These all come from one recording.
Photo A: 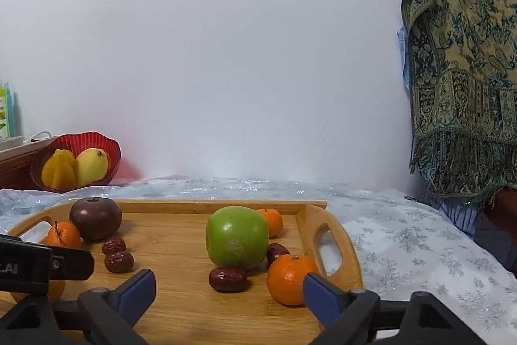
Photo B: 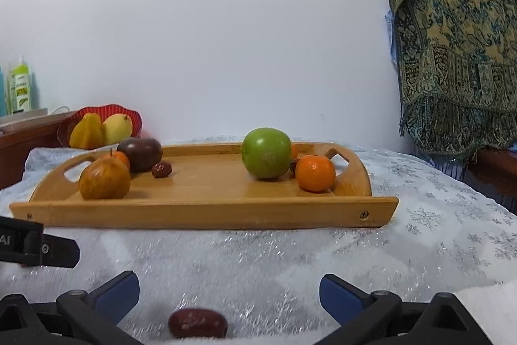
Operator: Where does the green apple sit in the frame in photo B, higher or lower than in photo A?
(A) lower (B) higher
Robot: B
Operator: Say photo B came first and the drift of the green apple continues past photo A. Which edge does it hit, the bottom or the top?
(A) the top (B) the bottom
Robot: B
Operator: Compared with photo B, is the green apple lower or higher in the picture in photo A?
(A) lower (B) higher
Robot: A
